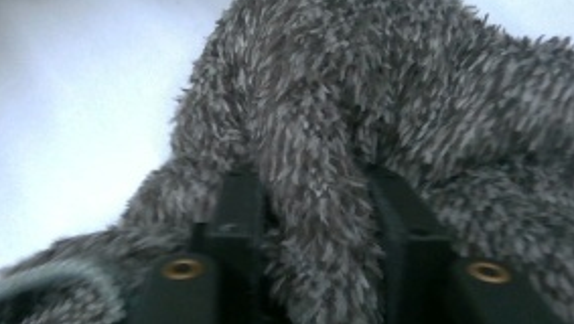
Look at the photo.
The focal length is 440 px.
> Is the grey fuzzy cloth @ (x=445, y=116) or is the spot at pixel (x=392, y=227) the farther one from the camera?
grey fuzzy cloth @ (x=445, y=116)
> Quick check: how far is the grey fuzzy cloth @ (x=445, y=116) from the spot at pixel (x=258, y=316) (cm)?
6.3
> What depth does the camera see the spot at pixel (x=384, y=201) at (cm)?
8.6
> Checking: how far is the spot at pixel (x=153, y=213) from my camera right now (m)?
0.104
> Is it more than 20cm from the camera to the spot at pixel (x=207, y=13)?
no
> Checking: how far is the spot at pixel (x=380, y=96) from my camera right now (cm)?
10.3
